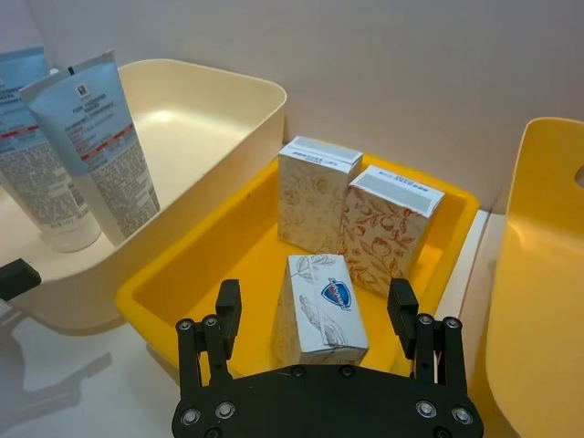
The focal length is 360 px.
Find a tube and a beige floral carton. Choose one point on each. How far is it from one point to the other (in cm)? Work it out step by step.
Tube: at (78, 105), depth ≈ 23.8 cm
Beige floral carton: at (388, 212), depth ≈ 25.6 cm
Difference across the image ≈ 22.4 cm
Depth difference = 25.6 - 23.8 = 1.8 cm
Straight-line distance = √(difference across the image² + depth difference²) = √(22.4² + 1.8²) = 22.5 cm
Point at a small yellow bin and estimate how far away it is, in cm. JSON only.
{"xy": [234, 244], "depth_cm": 31.6}
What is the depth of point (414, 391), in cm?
11.0
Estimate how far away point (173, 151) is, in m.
0.480
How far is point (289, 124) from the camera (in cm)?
47.5
